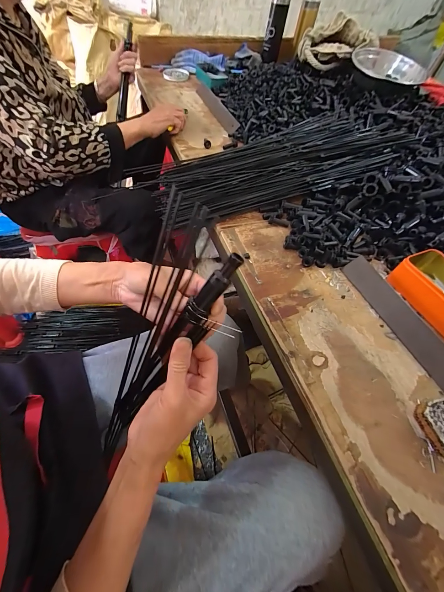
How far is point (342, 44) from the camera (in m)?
0.843
